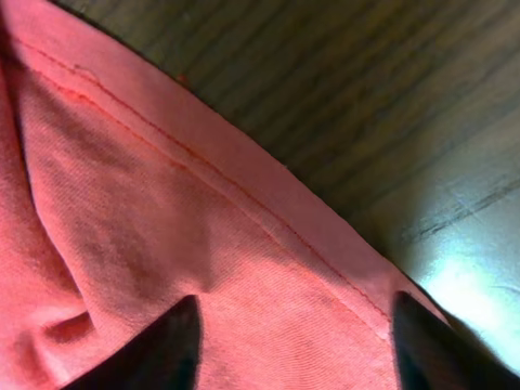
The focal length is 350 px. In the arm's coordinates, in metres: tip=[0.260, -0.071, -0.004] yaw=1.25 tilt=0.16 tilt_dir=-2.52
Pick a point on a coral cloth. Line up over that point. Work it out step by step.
Coral cloth: at (127, 209)
Spot straight below the gripper: (296, 304)
Offset right in the picture ≈ -0.047 m
Offset up in the picture ≈ 0.028 m
Picture right, in the arm's axes = (cos(yaw), sin(yaw)) = (cos(1.25), sin(1.25)) = (0.315, 0.949)
Picture up, in the arm's axes = (-sin(yaw), cos(yaw)) = (-0.949, 0.315)
Move = offset right × picture right + offset up × picture up = -0.047 × (0.315, 0.949) + 0.028 × (-0.949, 0.315) = (-0.041, -0.036) m
Goal = tip + move = (0.260, -0.071) + (-0.041, -0.036) = (0.219, -0.107) m
Distance to move = √((-0.041)² + (-0.036)²) = 0.055 m
Lined up before moving (within 0.02 m)? 0.055 ≥ 0.02, so no
